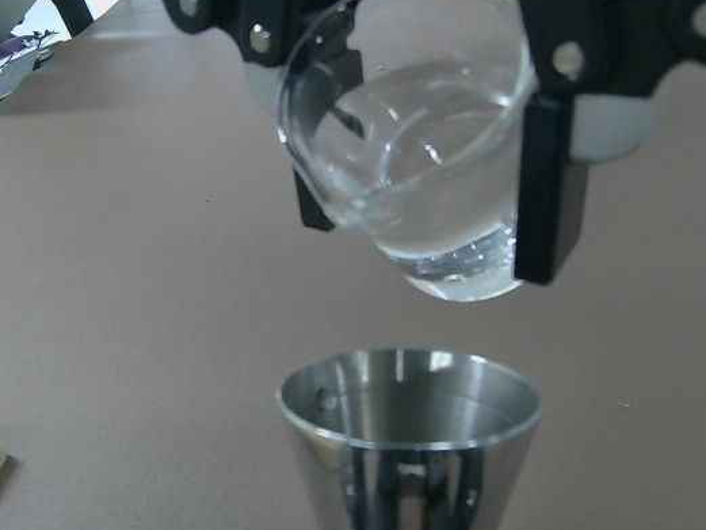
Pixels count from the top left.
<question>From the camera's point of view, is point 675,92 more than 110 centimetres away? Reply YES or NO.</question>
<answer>NO</answer>
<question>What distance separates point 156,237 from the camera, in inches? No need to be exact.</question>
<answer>19 inches</answer>
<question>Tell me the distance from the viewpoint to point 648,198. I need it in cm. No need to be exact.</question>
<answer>40 centimetres</answer>
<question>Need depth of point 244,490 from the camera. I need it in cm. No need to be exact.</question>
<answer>29 centimetres</answer>
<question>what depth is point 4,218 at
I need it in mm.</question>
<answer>533 millimetres</answer>
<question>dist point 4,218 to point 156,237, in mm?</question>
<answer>163 millimetres</answer>
